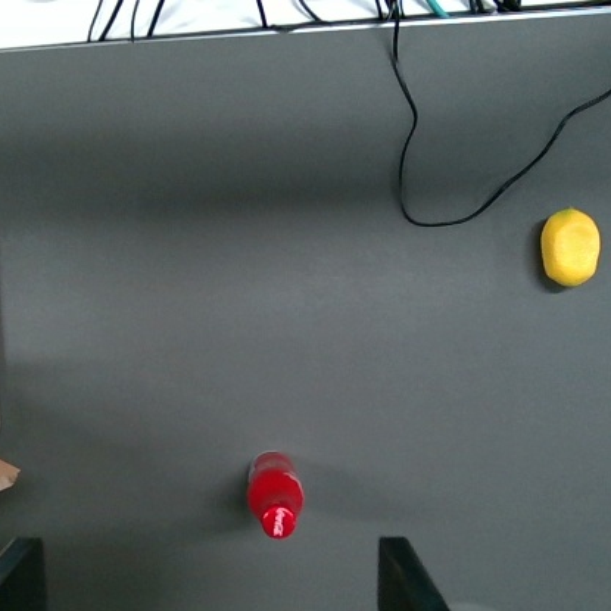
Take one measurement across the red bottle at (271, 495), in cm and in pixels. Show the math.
Physical size ~ 5.0 cm
Endpoints: (248, 495), (302, 495)
Size in pixels = 302 - 248 = 54 px
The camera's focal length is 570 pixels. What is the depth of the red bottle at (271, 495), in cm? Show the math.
Distance = focal length * physical size / size in pixels = 570 * 5.0 / 54 = 52.8 cm
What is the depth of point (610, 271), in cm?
62.8
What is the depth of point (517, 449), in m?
0.63
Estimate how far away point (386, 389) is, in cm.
63.2
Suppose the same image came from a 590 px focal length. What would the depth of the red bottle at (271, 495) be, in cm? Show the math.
Distance = focal length * physical size / size in pixels = 590 * 5.0 / 54 = 54.6 cm
